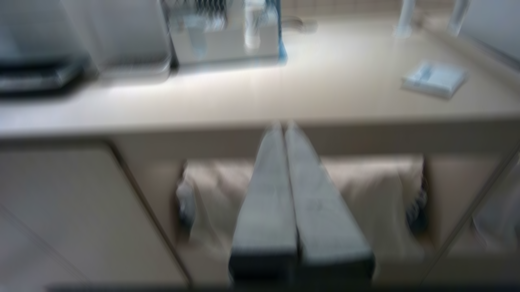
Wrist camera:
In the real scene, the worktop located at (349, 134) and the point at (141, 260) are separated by 0.77 meters, point to point.
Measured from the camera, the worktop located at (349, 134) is 0.49 meters away.
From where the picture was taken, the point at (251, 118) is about 0.51 meters away.
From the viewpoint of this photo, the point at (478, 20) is 0.67 meters away.
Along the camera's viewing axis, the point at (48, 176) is 0.61 meters out.
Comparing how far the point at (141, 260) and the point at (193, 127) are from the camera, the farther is the point at (141, 260).
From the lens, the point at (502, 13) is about 0.60 meters away.
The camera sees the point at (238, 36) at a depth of 0.67 meters.
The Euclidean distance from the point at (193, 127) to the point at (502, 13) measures 0.74 meters.
